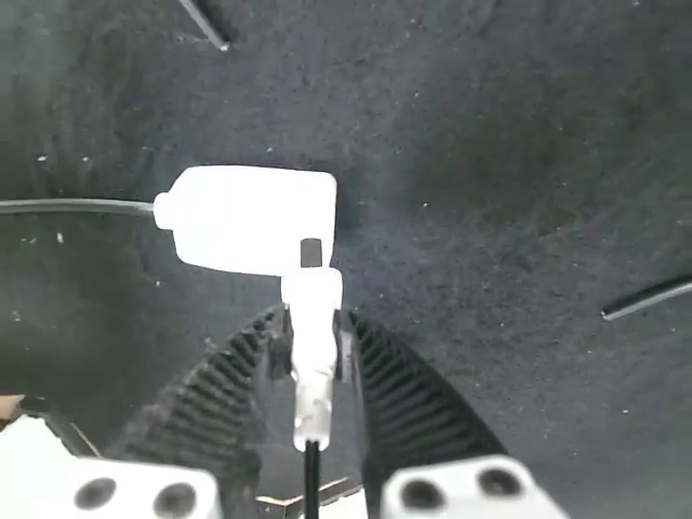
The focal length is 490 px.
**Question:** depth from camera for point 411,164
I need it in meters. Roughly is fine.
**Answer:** 0.15 metres.

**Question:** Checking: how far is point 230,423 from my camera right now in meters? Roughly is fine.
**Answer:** 0.09 metres.

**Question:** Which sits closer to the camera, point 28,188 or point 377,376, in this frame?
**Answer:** Point 377,376.

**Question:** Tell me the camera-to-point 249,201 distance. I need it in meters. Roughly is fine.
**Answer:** 0.14 metres.

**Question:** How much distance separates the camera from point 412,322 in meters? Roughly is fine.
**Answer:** 0.19 metres.

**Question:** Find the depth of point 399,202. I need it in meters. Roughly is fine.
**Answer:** 0.16 metres.

